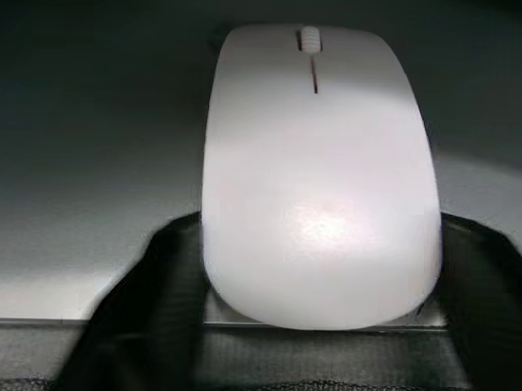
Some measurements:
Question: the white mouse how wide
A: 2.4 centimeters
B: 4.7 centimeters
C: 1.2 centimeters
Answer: B

